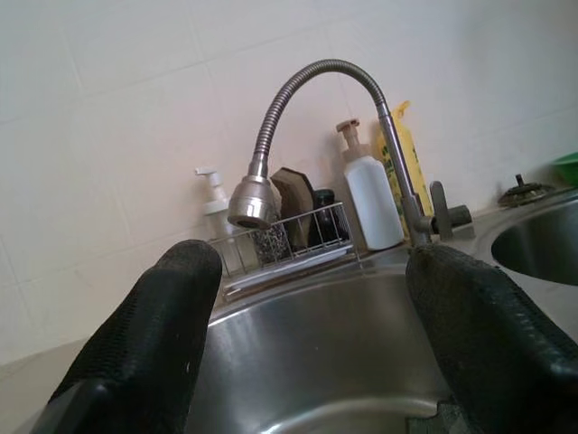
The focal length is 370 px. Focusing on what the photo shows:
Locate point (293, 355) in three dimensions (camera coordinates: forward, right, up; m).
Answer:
(0.471, 0.001, -0.178)

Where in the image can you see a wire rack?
(289, 239)

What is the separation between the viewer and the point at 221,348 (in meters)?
0.447

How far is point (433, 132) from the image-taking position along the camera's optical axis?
581 mm

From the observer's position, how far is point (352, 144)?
53.6cm

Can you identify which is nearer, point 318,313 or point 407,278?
point 407,278

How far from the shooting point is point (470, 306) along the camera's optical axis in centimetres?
7.2

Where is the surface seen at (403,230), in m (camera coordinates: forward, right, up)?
(0.524, 0.158, -0.019)

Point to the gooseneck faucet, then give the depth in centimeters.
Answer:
[277,106], 37.5 centimeters

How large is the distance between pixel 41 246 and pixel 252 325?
0.360m

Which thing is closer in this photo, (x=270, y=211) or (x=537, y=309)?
(x=537, y=309)

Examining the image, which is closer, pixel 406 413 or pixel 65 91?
pixel 406 413

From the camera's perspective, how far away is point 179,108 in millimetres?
571

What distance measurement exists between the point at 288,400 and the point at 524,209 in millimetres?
414

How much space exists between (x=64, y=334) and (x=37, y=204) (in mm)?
205

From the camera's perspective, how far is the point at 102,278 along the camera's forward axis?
56.7cm

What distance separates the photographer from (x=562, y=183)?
0.562 metres

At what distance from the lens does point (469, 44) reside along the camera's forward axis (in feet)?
1.924

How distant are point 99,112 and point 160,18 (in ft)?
0.569
